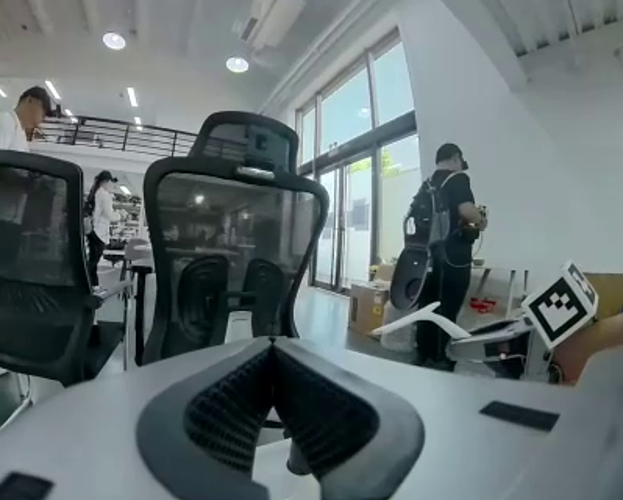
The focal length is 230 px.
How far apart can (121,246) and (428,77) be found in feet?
20.225

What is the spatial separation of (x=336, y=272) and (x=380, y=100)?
300.9cm

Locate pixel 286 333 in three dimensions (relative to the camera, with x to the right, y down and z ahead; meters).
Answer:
(-0.075, 0.271, 0.747)

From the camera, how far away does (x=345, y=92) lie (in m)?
4.026

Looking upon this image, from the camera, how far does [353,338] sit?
2292mm

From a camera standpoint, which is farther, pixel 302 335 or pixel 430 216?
pixel 302 335

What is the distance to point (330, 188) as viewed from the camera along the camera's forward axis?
4507mm

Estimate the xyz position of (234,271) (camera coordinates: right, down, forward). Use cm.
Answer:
(-21.2, 6.2, 63.5)

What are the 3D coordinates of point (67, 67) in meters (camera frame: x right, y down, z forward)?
(-5.242, -3.989, 2.541)

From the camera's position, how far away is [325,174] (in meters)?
4.651

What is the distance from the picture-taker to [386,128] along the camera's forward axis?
3250mm

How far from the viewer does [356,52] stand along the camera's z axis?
345.8 centimetres

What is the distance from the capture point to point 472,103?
2011 millimetres

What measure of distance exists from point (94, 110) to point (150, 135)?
1.524m

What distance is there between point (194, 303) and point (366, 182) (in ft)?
11.891

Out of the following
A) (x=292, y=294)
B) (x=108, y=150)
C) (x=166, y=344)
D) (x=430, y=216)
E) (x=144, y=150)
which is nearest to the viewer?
(x=166, y=344)

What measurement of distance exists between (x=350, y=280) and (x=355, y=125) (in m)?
2.688

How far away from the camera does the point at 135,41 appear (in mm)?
3153

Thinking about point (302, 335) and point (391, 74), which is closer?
point (302, 335)

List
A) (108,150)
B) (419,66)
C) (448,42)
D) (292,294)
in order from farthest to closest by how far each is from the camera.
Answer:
(108,150) > (419,66) > (448,42) > (292,294)

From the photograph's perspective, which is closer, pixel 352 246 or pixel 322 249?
pixel 352 246

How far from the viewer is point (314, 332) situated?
2.383m

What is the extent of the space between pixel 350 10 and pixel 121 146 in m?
5.498
